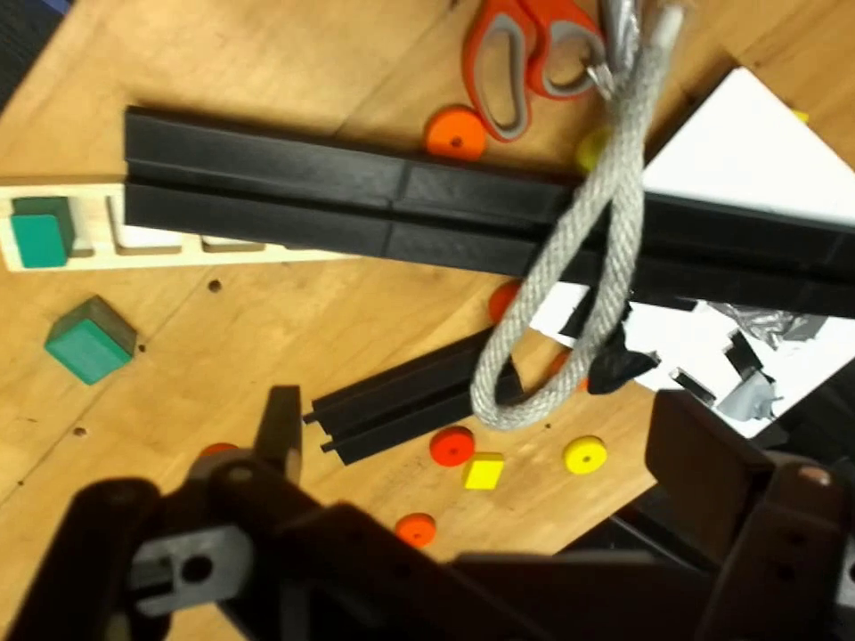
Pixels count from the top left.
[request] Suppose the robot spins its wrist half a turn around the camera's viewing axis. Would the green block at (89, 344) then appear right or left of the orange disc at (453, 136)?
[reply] Right
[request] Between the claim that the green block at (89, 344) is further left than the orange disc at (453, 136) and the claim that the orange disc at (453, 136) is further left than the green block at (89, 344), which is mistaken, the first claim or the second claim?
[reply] The second claim
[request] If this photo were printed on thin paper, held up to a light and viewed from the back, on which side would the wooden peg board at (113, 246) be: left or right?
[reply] Right
